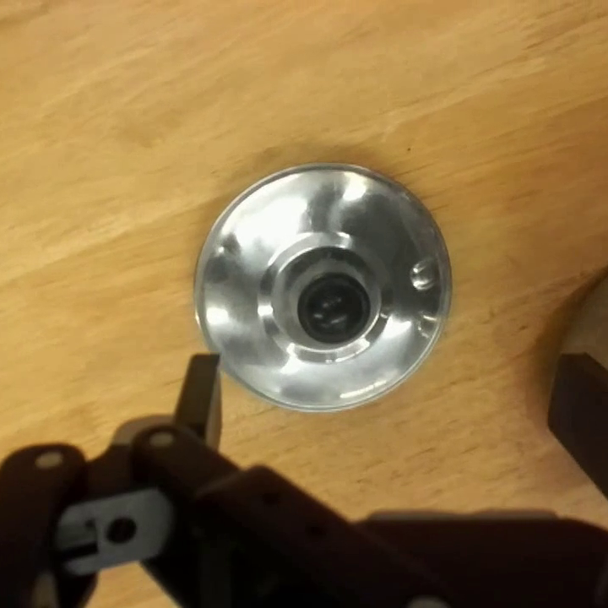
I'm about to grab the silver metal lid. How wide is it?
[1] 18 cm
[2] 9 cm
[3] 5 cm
2
